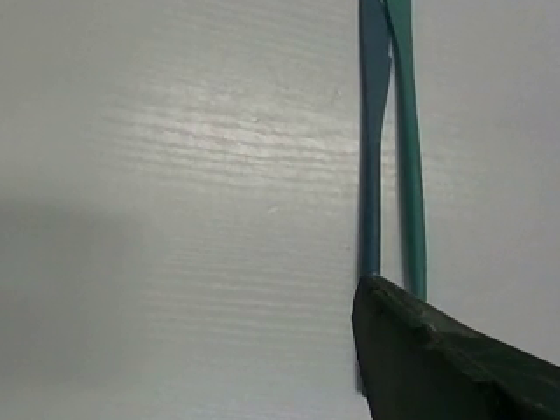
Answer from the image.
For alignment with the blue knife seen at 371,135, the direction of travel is right.
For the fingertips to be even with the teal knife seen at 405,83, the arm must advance 15.4 cm.
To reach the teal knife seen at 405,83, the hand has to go right.
